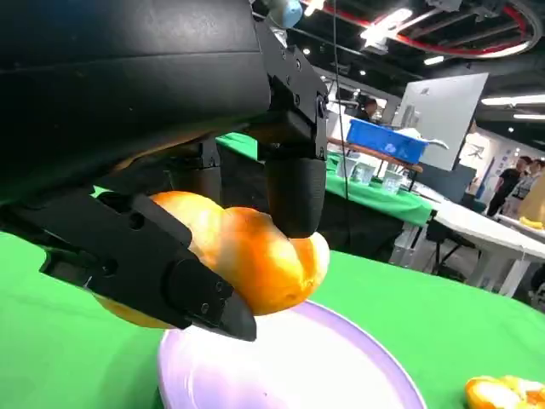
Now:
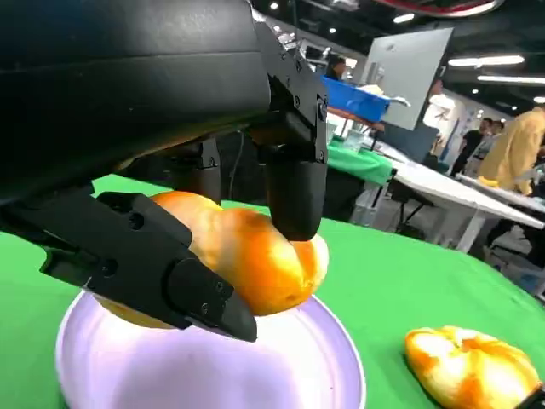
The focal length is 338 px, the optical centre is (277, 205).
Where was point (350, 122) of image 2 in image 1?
[386, 163]
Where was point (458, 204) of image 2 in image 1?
[501, 246]
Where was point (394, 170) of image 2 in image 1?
[434, 212]
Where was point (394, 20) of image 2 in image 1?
[425, 62]
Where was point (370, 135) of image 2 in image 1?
[408, 176]
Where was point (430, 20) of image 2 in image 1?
[461, 62]
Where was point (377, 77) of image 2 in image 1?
[413, 120]
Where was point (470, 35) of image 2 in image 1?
[503, 76]
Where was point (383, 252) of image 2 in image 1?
[430, 295]
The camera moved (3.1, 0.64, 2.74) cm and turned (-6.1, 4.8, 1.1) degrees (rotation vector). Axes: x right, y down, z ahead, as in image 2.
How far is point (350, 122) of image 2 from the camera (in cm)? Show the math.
Same point in image 1: (386, 163)
Lens distortion: small
Corrected for the turn = (386, 163) rotated by (6.1, -4.8, -1.1) degrees = (356, 125)
Disparity in x = 356 - 350 = 6 px, too small to triangulate
Depth by eye ≈ 101.7 cm
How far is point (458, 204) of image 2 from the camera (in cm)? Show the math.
Same point in image 1: (501, 246)
Lens distortion: small
Corrected for the turn = (501, 246) rotated by (6.1, -4.8, -1.1) degrees = (461, 205)
Disparity in x = 461 - 458 = 3 px, too small to triangulate
Depth by eye ≈ 110.9 cm
